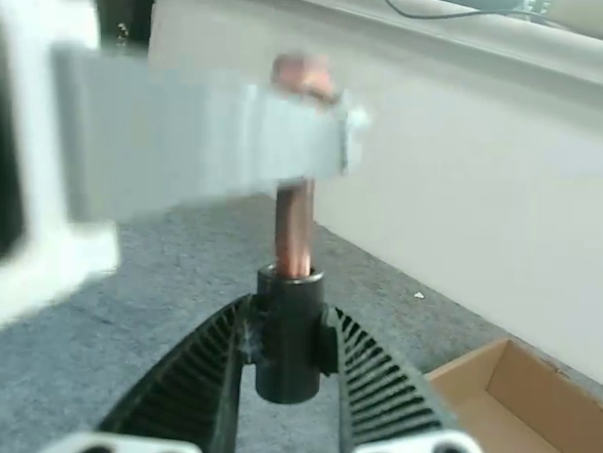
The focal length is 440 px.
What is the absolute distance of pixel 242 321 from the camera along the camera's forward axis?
0.368 ft

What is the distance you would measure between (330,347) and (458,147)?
379 millimetres

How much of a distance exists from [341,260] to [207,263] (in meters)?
0.153

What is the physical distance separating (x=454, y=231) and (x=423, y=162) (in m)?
0.080

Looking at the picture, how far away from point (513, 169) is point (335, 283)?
20.2cm

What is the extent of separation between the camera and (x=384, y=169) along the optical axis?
49.5 cm

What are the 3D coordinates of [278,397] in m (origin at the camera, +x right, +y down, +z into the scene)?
(-0.006, 0.045, 0.117)

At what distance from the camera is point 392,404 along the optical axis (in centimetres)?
8.5

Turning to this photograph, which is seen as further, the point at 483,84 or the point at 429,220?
the point at 429,220

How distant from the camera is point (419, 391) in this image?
3.46 inches

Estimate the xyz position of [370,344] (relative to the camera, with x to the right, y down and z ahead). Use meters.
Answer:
(0.016, 0.028, 0.103)

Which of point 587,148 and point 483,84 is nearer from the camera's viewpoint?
point 587,148

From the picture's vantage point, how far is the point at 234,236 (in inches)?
18.46

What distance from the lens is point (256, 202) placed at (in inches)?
22.47

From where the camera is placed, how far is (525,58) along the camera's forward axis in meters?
0.376

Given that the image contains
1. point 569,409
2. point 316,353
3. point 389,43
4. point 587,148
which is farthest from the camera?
point 389,43

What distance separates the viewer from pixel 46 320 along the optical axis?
0.959 ft
